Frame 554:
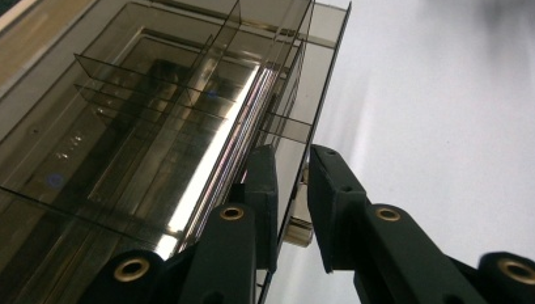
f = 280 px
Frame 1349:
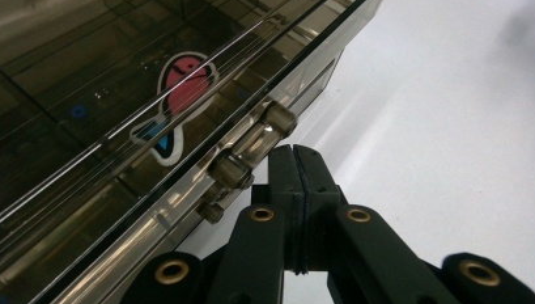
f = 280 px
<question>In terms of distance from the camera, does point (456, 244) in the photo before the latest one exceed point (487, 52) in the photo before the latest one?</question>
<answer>No.</answer>
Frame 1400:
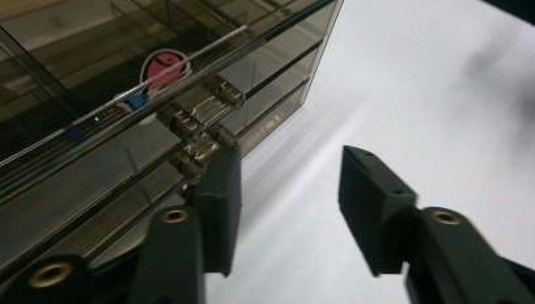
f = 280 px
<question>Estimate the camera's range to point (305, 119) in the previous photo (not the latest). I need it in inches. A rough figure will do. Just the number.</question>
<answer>8</answer>
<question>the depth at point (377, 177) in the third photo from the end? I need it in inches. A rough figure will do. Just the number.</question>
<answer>9</answer>
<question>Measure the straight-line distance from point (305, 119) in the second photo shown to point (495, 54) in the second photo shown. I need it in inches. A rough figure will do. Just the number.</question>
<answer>9</answer>
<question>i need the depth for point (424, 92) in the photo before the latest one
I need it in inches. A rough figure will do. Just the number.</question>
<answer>9</answer>
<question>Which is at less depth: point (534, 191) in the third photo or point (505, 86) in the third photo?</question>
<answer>point (534, 191) in the third photo</answer>
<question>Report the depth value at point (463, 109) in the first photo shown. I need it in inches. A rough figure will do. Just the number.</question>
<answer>10</answer>
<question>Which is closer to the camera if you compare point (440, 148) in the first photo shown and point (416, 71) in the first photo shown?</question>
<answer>point (440, 148) in the first photo shown</answer>
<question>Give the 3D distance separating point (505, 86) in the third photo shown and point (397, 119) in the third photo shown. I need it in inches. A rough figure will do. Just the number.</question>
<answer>7</answer>
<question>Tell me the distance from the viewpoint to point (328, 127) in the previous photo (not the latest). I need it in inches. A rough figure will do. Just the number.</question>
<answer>8</answer>
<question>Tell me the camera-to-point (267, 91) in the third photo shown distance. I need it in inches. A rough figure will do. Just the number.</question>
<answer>7</answer>
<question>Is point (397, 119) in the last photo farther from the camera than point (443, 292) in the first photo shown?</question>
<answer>Yes.</answer>
